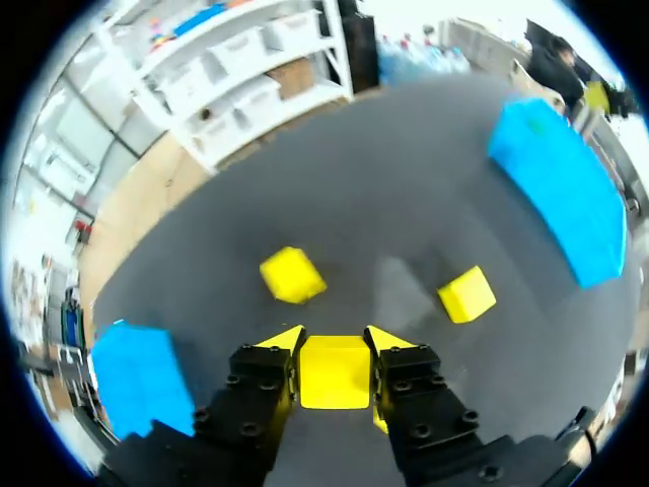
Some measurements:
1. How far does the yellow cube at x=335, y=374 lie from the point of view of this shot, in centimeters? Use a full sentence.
The camera sees the yellow cube at x=335, y=374 at a depth of 9.0 cm.
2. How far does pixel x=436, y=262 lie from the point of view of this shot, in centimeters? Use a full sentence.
The camera sees pixel x=436, y=262 at a depth of 17.3 cm.
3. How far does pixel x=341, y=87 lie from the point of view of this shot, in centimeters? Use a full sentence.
The camera sees pixel x=341, y=87 at a depth of 121.0 cm.
